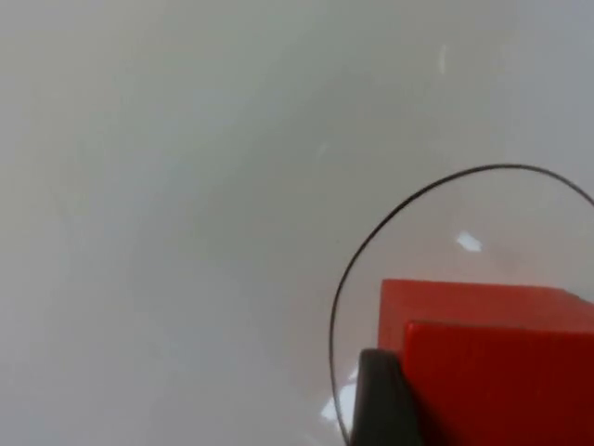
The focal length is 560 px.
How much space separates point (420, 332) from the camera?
9.7 centimetres

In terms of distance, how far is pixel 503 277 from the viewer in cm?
14.6

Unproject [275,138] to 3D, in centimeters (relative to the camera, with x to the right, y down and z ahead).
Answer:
(-0.5, -2.6, 14.7)

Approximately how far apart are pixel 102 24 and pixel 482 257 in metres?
0.115

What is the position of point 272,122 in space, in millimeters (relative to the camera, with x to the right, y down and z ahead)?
(-6, -30, 147)

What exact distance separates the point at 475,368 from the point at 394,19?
0.292ft

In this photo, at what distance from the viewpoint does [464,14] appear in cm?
14.1

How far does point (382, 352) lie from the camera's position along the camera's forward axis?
0.115m

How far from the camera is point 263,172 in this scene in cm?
14.8

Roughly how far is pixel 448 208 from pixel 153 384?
0.093 meters

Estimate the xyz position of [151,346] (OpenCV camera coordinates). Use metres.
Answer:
(-0.040, 0.029, 0.156)

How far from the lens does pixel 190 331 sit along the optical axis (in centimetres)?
15.5

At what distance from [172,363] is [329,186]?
6.5 centimetres

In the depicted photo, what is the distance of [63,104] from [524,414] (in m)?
0.131

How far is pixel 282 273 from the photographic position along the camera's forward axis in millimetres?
151

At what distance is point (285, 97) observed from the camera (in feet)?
0.478

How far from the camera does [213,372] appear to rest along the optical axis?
0.511 feet

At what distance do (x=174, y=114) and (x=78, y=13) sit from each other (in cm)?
3.6
